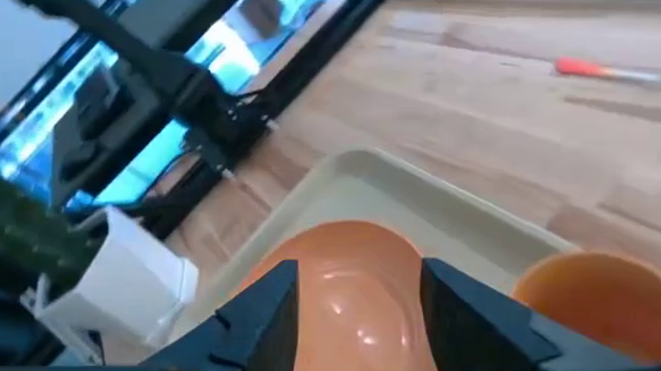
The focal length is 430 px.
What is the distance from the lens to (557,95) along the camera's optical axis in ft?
1.412

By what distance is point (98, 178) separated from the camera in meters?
0.925

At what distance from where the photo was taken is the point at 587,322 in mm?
260

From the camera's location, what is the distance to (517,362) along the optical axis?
0.205 feet

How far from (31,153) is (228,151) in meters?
3.070

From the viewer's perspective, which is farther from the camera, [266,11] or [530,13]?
[266,11]

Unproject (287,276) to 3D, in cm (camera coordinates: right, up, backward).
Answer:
(-0.9, -2.0, -9.2)

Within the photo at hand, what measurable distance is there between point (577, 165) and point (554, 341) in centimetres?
35.8

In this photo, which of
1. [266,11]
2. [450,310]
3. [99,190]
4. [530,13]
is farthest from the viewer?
[266,11]

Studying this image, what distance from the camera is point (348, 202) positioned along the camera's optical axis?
501mm

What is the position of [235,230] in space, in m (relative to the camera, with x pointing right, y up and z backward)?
(-0.133, -0.063, -0.600)

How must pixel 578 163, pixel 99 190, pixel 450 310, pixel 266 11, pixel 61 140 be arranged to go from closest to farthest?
pixel 450 310 → pixel 578 163 → pixel 99 190 → pixel 61 140 → pixel 266 11

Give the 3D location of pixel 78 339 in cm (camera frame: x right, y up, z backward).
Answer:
(-36.0, -22.1, -59.5)

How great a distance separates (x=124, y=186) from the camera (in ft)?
2.971

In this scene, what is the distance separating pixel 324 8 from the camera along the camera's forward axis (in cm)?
84.6

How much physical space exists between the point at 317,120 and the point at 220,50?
2967mm

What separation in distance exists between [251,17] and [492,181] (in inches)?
120.37

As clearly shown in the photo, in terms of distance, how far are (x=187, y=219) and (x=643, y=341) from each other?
61.3 cm

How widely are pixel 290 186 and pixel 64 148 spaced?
798 millimetres

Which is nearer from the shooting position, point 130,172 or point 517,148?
point 517,148

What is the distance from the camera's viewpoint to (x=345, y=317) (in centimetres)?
40.3

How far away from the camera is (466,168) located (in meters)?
0.439

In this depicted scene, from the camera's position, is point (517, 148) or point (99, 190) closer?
point (517, 148)
